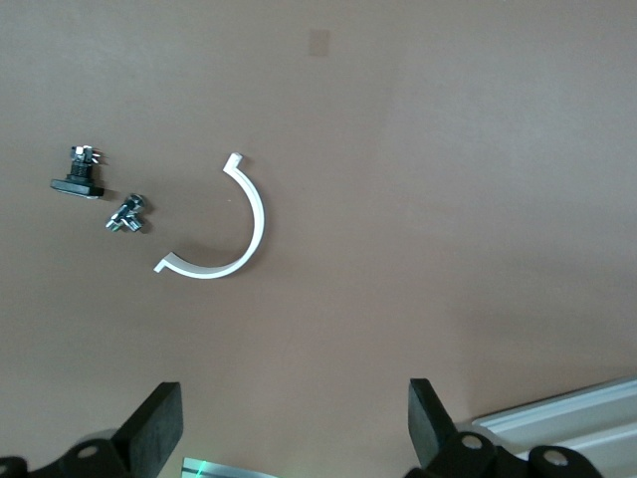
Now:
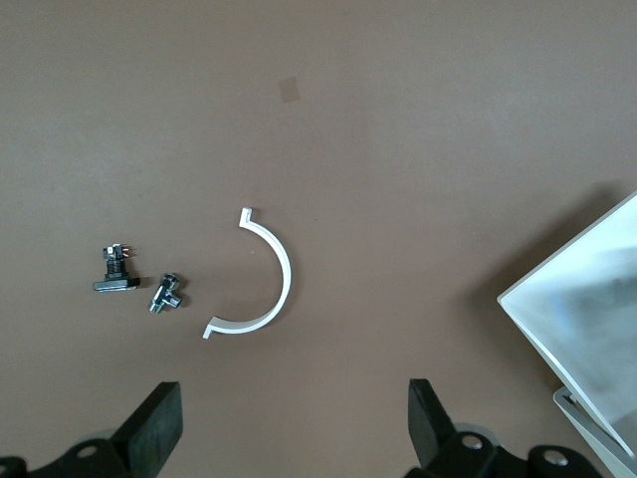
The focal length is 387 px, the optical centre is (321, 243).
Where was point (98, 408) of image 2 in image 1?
[26, 306]
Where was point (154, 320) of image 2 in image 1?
[108, 237]
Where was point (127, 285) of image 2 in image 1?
[89, 193]
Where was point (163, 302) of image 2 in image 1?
[122, 222]
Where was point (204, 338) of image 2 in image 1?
[155, 270]
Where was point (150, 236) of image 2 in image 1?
[127, 149]
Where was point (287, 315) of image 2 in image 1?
[245, 273]
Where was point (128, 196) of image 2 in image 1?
[114, 99]
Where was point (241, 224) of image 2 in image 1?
[225, 169]
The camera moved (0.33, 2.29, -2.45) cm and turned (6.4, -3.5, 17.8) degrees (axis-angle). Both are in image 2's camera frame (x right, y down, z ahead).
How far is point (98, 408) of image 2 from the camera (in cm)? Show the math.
In image 1: (26, 306)
Lens distortion: small
With the camera's turn undone = (26, 306) rotated by (-6.4, 3.5, -17.8) degrees = (91, 431)
Shift in y = 431 - 408 = 23 px
Pixels from centre = 431 - 243 = 188 px
Depth = (focal length * move down - pixels from centre * move ahead) / shift = (387 * 2.29 - 188 * (-2.45)) / 23 = (886.23 - (-460.6)) / 23 = 1346.83 / 23 = 58.6 cm
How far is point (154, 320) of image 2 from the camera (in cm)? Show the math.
In image 1: (108, 237)
Lens distortion: small
With the camera's turn undone = (108, 237) rotated by (-6.4, 3.5, -17.8) degrees = (150, 340)
Shift in y = 340 - 320 = 20 px
Pixels from centre = 340 - 243 = 97 px
Depth = (focal length * move down - pixels from centre * move ahead) / shift = (387 * 2.29 - 97 * (-2.45)) / 20 = (886.23 - (-237.65)) / 20 = 1123.88 / 20 = 56.2 cm
